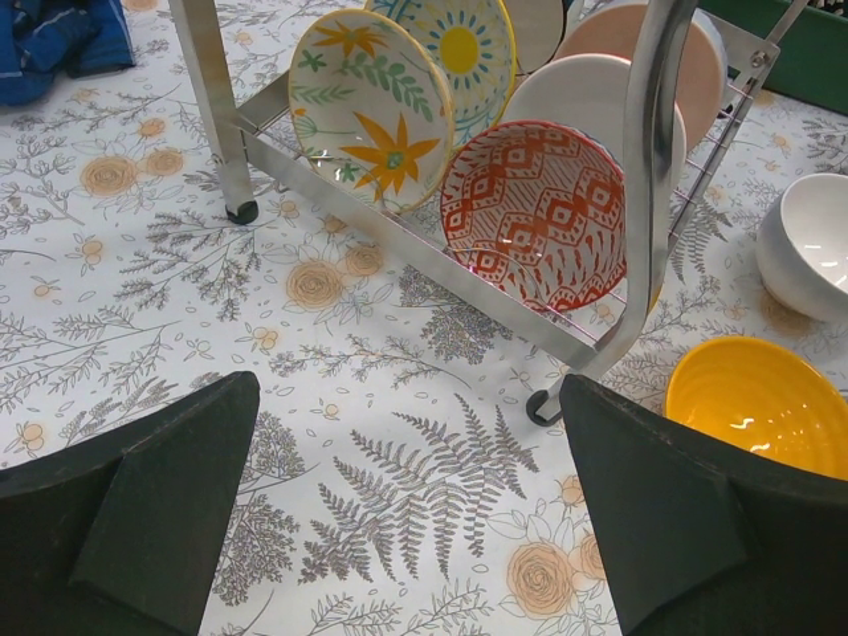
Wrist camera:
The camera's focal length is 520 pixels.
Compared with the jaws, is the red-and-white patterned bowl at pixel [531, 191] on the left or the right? Right.
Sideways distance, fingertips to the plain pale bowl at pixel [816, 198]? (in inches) 12.4 in right.
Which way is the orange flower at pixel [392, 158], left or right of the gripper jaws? Left.
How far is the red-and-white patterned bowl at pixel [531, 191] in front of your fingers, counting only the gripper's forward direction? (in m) About 0.187 m.
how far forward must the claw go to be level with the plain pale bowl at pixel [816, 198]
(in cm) About 25.2 cm.
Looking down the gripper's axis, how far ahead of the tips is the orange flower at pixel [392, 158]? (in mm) About 239 mm.
